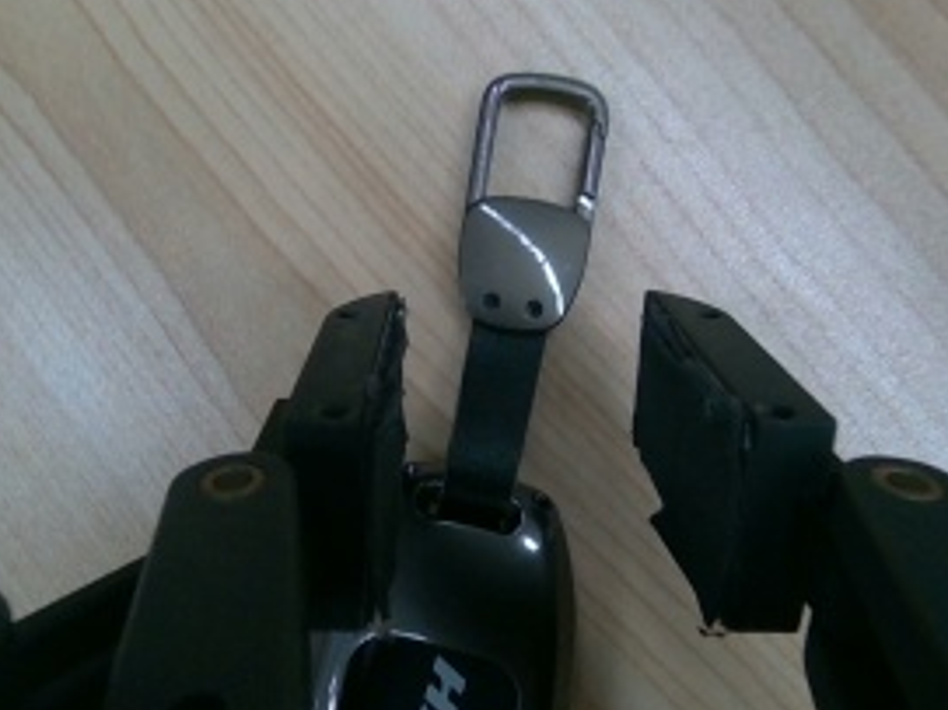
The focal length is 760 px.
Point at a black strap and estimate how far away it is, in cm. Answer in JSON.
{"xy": [501, 365], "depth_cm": 11.9}
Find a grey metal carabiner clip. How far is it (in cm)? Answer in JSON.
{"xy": [522, 236], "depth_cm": 12.1}
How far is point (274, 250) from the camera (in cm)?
13.3
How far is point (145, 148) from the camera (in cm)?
13.5
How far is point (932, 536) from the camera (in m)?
0.060
